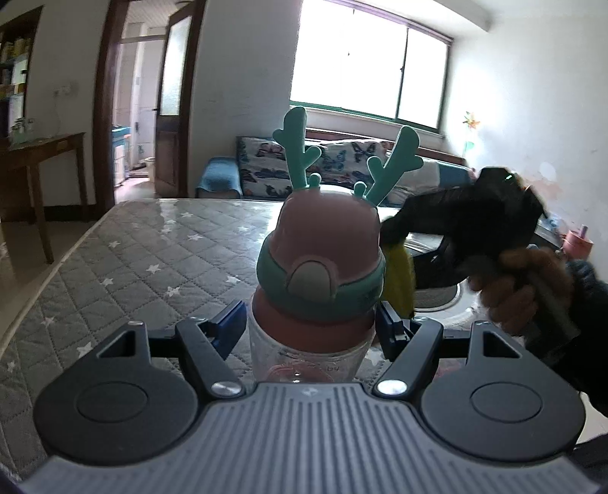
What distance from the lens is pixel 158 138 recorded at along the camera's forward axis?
7.945 feet

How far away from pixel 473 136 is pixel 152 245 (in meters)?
3.111

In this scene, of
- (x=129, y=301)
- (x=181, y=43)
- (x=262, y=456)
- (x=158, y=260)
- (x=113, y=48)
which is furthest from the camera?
(x=181, y=43)

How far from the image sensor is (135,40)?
2.351 metres

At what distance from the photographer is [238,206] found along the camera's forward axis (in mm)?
621

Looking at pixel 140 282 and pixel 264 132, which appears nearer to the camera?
pixel 140 282

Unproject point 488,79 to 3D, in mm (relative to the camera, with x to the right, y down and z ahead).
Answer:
(1873, -1683, 2191)

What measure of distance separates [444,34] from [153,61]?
3689 mm

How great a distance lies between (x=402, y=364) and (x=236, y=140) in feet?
7.132

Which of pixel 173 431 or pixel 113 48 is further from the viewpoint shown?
pixel 113 48

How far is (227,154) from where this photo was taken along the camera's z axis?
207.5cm

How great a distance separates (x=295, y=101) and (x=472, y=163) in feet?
6.486

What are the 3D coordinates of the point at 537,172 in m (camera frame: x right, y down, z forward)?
(1.950, -0.573, 1.803)

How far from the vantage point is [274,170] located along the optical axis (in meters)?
1.931

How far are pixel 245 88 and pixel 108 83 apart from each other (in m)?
1.186

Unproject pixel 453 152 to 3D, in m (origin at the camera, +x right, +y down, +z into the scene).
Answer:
(1.647, -0.997, 2.867)

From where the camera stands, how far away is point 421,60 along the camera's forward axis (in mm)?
2669

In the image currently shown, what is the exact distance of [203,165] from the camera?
207.4cm

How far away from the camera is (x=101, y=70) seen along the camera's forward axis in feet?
4.752

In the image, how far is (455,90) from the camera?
8.819ft

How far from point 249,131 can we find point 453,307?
6.720ft

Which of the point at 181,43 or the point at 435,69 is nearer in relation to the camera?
the point at 181,43

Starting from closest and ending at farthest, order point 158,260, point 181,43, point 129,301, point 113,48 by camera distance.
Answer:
point 129,301 < point 158,260 < point 113,48 < point 181,43
